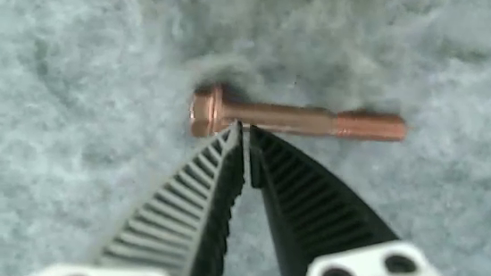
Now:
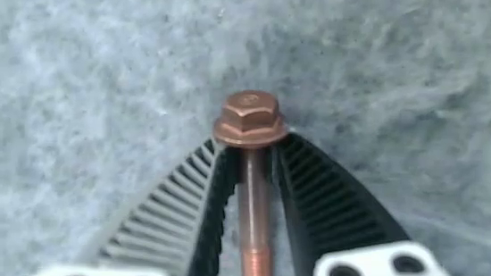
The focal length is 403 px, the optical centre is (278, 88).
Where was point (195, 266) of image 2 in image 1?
on the gripper
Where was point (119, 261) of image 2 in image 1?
on the gripper
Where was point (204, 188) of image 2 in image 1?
on the gripper
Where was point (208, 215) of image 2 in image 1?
on the gripper
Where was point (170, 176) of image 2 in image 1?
on the gripper
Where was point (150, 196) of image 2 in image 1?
on the gripper
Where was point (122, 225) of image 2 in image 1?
on the gripper
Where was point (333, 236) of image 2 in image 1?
on the gripper
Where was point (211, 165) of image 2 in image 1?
on the gripper
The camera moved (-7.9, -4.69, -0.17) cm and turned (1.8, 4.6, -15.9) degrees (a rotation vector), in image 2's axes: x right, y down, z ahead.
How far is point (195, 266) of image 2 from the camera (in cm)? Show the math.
Match in image 1: it moves with the camera, so can't triangulate
Depth by eye ≈ 7.6 cm
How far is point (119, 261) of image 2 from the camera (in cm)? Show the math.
Match in image 1: it moves with the camera, so can't triangulate
Depth by eye ≈ 7.6 cm
